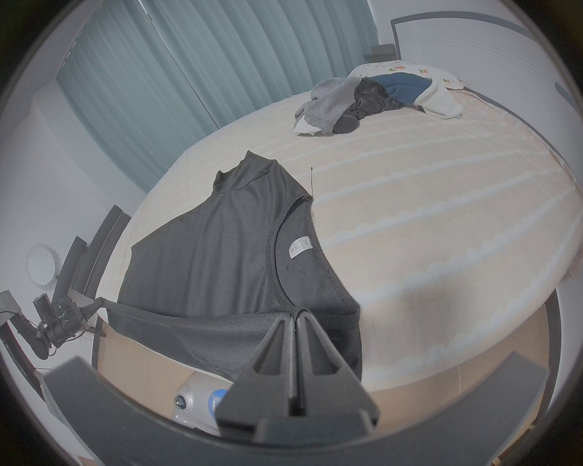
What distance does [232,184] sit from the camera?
1.155 ft

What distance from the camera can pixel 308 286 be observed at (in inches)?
6.51

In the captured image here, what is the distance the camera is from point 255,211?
268 mm

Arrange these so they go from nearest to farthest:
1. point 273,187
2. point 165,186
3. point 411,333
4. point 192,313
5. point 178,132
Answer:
point 411,333
point 192,313
point 273,187
point 165,186
point 178,132

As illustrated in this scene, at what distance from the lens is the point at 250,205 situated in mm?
282

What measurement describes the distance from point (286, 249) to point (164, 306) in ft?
0.819

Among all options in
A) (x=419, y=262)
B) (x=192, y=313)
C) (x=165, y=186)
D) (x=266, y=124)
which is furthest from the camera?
(x=165, y=186)

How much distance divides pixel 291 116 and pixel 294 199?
53.5 centimetres

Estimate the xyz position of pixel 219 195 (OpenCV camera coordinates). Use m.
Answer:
(-0.168, -0.091, 0.347)

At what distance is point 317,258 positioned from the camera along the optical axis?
0.593 ft

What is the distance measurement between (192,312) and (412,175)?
39.5 centimetres

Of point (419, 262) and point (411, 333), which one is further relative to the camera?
point (419, 262)

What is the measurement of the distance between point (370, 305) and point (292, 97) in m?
1.298

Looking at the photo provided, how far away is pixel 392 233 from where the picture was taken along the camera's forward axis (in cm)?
16.7

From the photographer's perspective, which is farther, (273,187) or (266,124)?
(266,124)

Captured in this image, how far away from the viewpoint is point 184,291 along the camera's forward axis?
0.222 meters

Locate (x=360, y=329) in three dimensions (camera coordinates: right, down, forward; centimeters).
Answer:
(6.5, 8.9, 12.5)

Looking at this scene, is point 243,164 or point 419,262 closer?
point 419,262

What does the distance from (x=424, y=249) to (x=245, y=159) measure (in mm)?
427

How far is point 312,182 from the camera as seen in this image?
26.7cm

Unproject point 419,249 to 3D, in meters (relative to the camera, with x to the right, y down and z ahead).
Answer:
(0.142, 0.017, 0.143)

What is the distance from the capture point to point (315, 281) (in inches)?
6.53

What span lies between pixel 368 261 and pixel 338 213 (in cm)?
8.1
